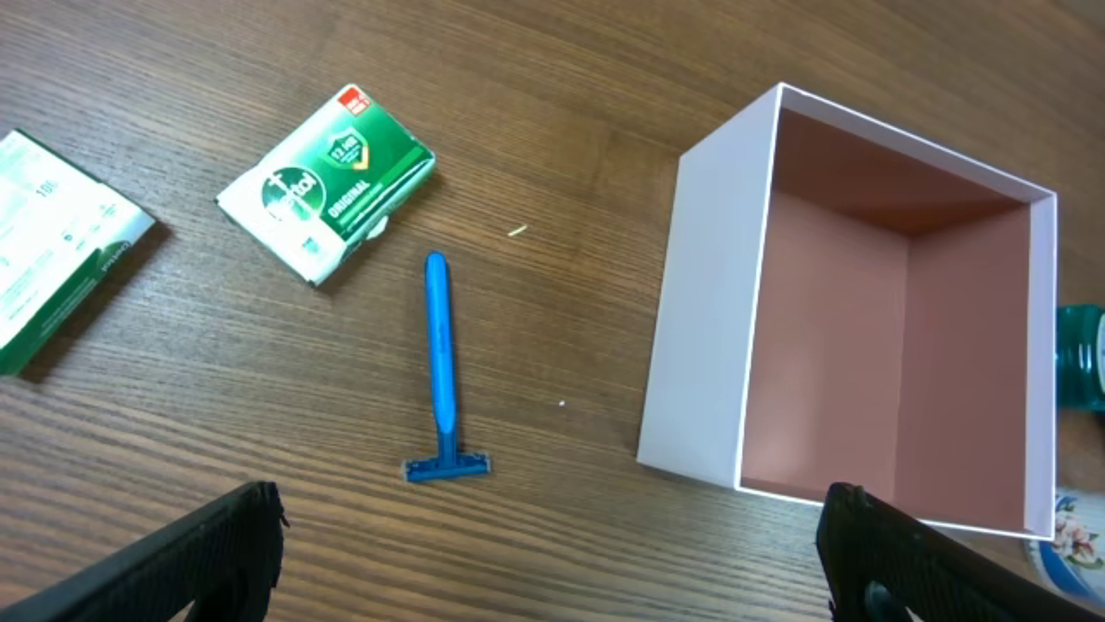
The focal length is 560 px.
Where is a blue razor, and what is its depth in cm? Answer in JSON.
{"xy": [451, 465], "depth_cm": 27.6}
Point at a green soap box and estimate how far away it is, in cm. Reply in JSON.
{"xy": [323, 189], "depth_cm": 25.8}
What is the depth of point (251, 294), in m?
0.27
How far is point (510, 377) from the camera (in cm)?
30.0
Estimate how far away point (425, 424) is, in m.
0.28
